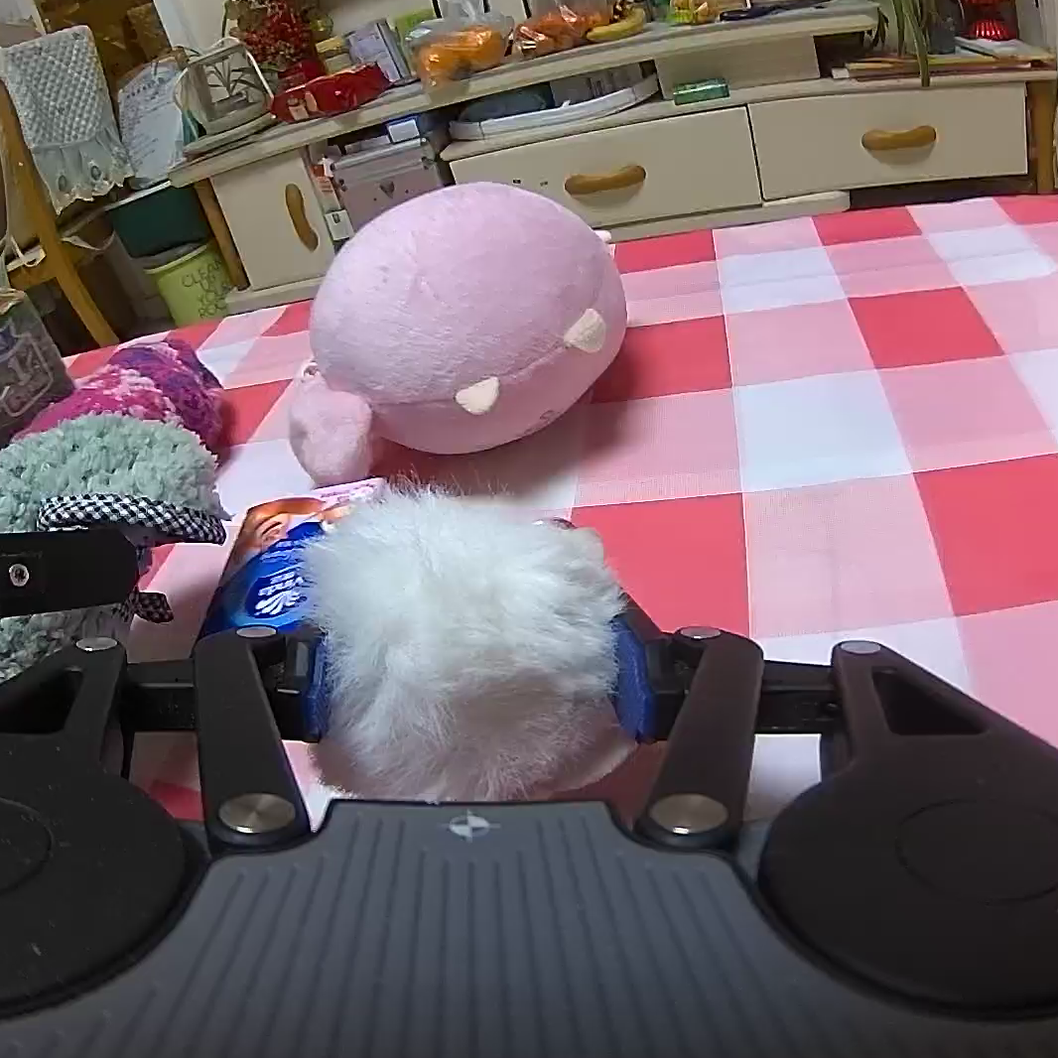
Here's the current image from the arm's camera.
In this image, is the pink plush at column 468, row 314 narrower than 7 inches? yes
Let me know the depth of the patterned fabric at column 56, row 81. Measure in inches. 52.3
